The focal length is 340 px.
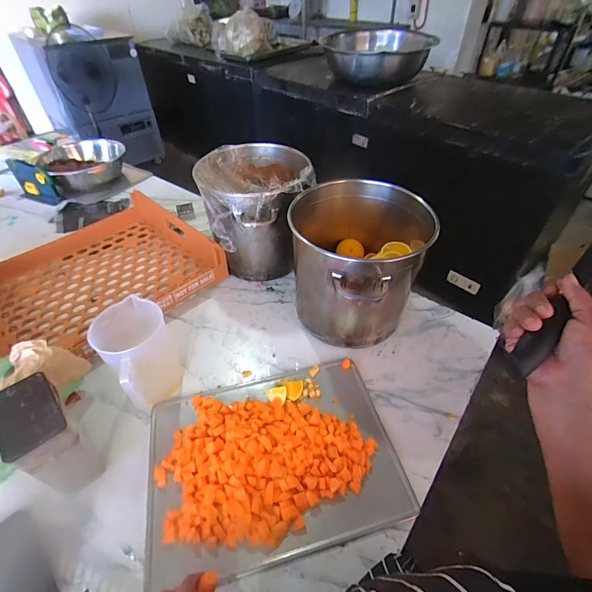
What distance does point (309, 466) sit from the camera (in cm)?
60.7

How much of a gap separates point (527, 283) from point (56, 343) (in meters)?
1.676

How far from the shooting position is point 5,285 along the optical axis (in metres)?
0.960

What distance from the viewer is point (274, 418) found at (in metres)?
0.680

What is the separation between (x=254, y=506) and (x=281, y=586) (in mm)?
112

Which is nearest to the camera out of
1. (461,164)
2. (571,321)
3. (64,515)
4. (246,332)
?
(571,321)

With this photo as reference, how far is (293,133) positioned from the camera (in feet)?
7.836

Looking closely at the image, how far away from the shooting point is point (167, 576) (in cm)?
51.8

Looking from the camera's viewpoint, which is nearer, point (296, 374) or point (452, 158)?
point (296, 374)

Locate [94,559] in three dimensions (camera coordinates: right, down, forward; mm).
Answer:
(-322, 422, 538)

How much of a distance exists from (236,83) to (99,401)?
2.365 m

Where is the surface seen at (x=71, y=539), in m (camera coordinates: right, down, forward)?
(-0.370, 0.402, 0.555)

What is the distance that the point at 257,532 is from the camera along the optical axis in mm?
544

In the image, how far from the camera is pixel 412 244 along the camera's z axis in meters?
0.806

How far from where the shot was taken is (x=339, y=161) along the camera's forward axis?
7.445ft

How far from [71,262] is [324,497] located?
100.0cm

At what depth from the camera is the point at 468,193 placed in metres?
1.469

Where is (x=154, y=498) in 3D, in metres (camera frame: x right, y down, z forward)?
(-0.250, 0.356, 0.592)

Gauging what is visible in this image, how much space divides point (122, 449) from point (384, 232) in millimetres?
749

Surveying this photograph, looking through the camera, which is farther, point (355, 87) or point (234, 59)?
point (234, 59)

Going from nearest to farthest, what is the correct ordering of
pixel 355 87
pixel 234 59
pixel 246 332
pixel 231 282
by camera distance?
pixel 246 332
pixel 231 282
pixel 355 87
pixel 234 59

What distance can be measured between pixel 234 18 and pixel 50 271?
6.424 feet
